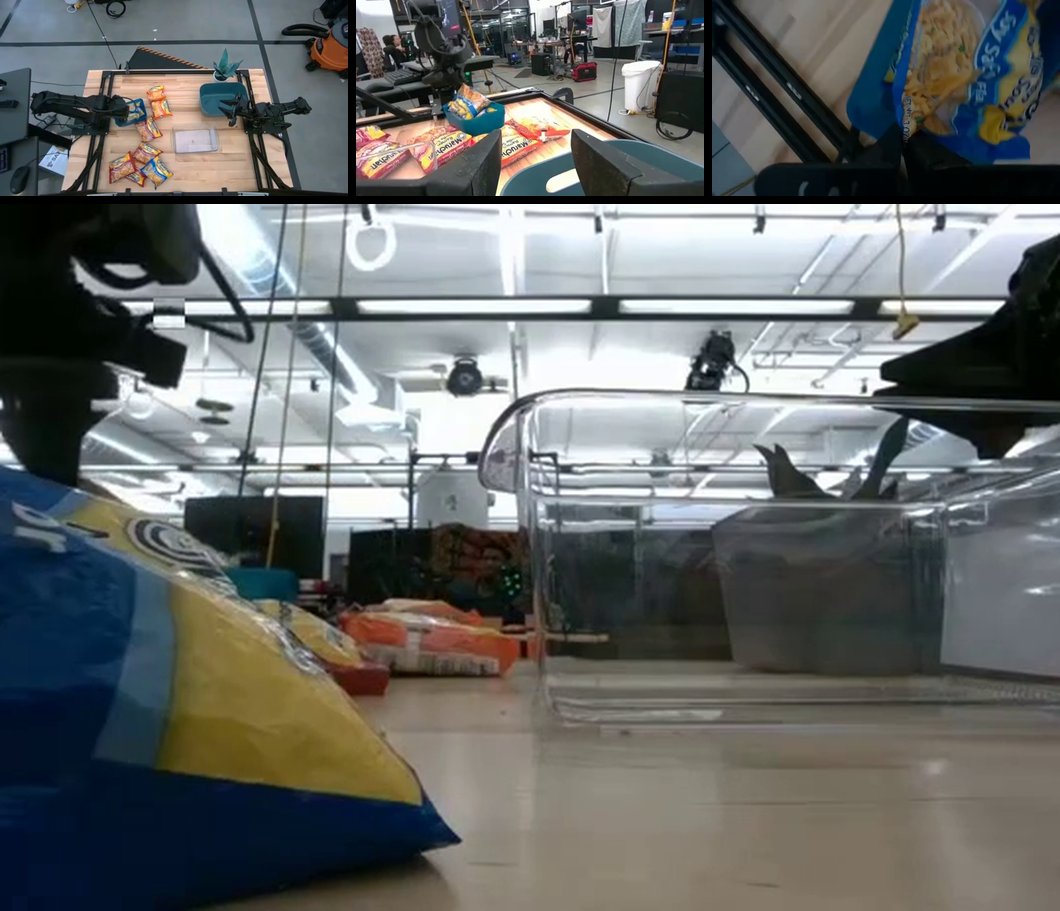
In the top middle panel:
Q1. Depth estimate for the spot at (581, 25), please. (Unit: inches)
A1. 176.0 inches

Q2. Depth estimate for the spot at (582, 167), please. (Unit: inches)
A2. 3.5 inches

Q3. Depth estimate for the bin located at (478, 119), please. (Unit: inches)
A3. 20.0 inches

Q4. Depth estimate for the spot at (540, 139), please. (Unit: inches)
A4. 18.0 inches

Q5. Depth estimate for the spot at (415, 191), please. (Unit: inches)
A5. 1.3 inches

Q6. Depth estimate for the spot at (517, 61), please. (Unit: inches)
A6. 217.9 inches

